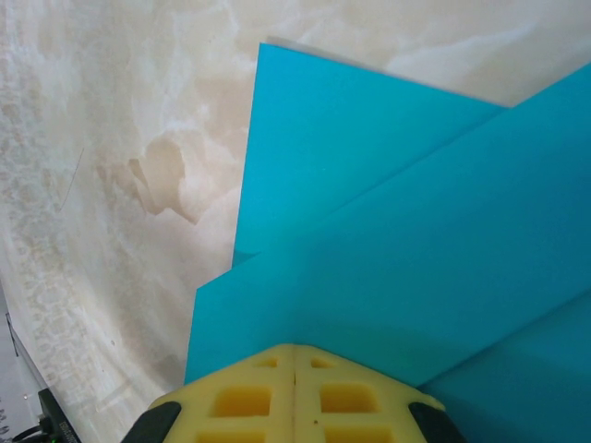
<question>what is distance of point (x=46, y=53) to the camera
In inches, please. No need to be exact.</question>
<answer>7 inches.</answer>
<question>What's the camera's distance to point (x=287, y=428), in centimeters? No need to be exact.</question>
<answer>6 centimeters.</answer>
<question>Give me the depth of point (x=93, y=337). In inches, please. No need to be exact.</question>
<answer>9 inches.</answer>
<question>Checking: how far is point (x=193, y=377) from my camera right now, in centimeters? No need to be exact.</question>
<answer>13 centimeters.</answer>
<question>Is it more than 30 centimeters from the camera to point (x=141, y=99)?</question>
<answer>No.</answer>
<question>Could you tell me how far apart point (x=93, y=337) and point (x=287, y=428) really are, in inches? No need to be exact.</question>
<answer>8 inches.</answer>
